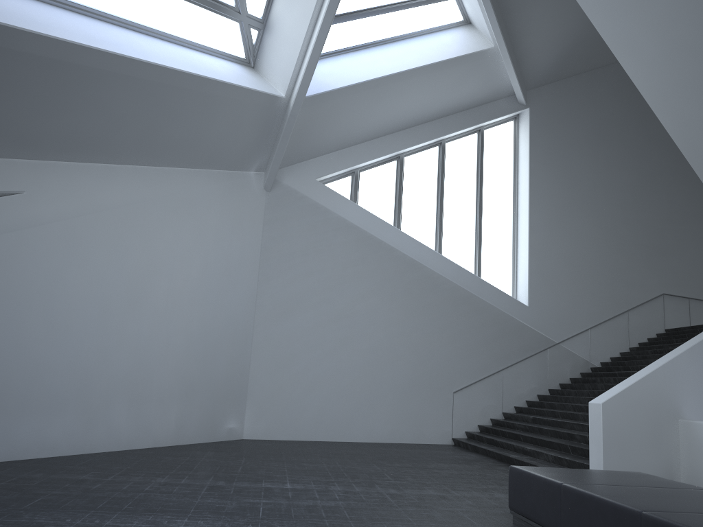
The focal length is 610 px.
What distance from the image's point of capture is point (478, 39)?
50.2 ft

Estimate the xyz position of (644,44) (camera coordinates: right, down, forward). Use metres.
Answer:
(4.60, -3.43, 9.56)

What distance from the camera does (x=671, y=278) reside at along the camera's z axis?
1909 centimetres

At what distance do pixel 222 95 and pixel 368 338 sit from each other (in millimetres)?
6644

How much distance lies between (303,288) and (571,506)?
9.67 m

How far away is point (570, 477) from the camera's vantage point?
18.7 ft

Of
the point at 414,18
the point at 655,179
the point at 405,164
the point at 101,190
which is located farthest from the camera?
the point at 655,179

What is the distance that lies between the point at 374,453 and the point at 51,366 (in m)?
6.11

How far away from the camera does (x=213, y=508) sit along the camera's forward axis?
606cm

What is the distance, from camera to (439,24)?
1515cm

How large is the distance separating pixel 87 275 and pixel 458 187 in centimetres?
1072

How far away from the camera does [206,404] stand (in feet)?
39.3

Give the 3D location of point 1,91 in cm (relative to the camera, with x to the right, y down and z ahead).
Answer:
(-441, -217, 767)

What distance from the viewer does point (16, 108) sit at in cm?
802

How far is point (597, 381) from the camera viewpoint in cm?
1547

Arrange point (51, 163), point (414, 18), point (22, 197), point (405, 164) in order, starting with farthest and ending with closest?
point (405, 164) > point (414, 18) > point (51, 163) > point (22, 197)

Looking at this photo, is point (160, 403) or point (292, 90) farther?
point (292, 90)

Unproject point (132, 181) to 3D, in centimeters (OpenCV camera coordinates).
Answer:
(-375, -141, 1044)

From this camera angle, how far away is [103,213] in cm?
972

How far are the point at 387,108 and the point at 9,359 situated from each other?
997cm

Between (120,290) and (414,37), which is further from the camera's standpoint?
(414,37)

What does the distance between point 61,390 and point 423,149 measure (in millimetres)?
11211

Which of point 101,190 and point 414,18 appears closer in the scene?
point 101,190
